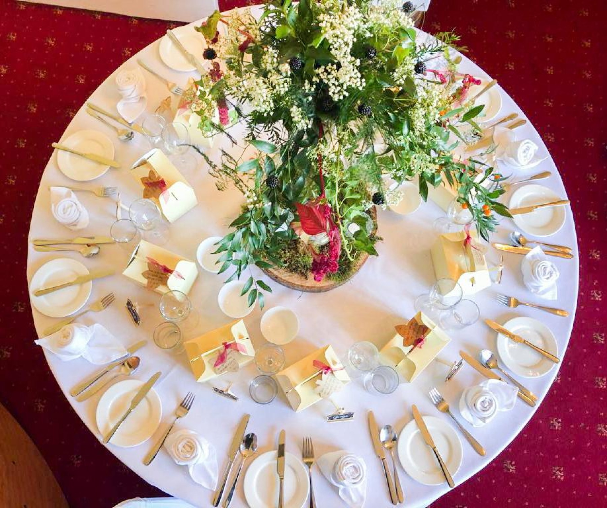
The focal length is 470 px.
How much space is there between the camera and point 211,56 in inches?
58.6

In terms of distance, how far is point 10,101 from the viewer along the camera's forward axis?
10.8ft

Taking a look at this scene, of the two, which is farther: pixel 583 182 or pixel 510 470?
pixel 583 182

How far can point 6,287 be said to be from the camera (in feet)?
9.50

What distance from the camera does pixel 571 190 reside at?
3.35 metres

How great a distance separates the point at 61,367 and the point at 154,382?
1.16 feet

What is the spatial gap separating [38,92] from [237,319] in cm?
259

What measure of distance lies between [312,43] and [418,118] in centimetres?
33

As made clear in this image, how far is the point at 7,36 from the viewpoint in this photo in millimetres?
3488

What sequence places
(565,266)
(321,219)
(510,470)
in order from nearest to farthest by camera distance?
(321,219), (565,266), (510,470)

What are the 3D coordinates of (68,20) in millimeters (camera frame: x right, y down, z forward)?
(-1770, -1760, 3539)

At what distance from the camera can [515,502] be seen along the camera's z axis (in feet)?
8.87

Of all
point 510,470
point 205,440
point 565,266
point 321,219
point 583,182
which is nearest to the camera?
point 321,219

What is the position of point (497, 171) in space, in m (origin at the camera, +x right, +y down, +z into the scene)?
(0.88, -0.37, 2.12)

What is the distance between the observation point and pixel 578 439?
9.29 feet

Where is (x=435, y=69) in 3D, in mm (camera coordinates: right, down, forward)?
(530, -742, 1890)

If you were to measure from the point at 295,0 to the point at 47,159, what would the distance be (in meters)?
1.95

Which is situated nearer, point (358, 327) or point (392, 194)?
point (392, 194)

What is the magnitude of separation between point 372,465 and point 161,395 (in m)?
0.80

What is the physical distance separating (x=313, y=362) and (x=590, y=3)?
4034mm

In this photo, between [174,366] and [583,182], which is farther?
[583,182]

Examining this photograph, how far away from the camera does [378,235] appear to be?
6.67 ft

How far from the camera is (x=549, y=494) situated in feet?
8.95
